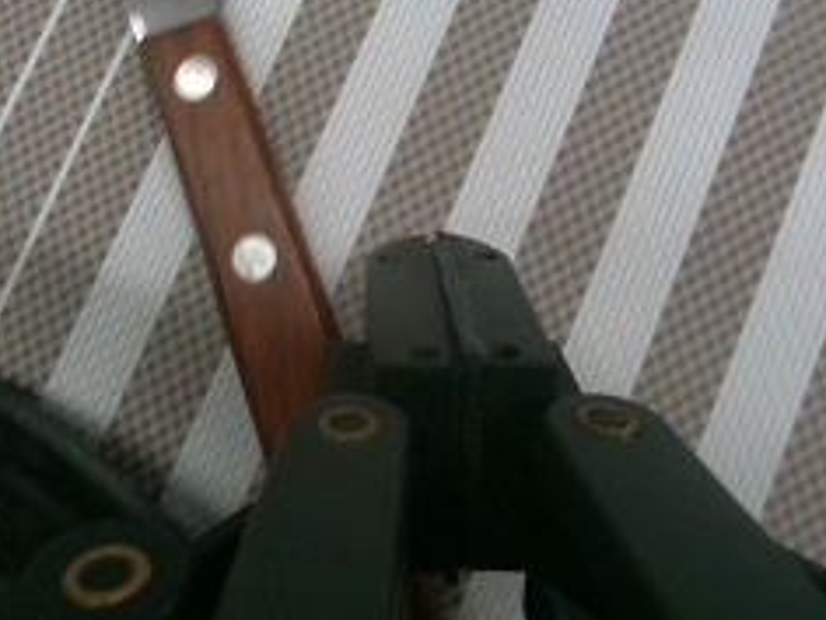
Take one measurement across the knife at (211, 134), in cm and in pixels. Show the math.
Real size ~ 1.2 cm
Opposite edges: (172, 147), (255, 121)
Size in pixels = sqrt((255 - 172)**2 + (147 - 121)**2) = 87 px
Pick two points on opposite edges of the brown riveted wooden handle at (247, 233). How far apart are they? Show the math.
Real size ~ 1.3 cm
Opposite edges: (203, 247), (290, 220)
Size in pixels = sqrt((290 - 203)**2 + (247 - 220)**2) = 91 px
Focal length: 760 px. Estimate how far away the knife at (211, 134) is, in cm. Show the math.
Distance from the camera = focal length * real size / size in pixels = 760 * 1.2 / 87 = 10.5 cm
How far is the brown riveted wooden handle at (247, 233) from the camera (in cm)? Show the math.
Distance from the camera = focal length * real size / size in pixels = 760 * 1.3 / 91 = 10.9 cm
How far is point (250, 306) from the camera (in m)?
0.104
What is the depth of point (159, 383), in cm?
11.1
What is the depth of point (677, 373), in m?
0.108
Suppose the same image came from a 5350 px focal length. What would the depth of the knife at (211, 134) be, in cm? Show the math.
Distance from the camera = focal length * real size / size in pixels = 5350 * 1.2 / 87 = 73.8 cm
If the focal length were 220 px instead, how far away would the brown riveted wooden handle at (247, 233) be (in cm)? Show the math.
Distance from the camera = focal length * real size / size in pixels = 220 * 1.3 / 91 = 3.1 cm
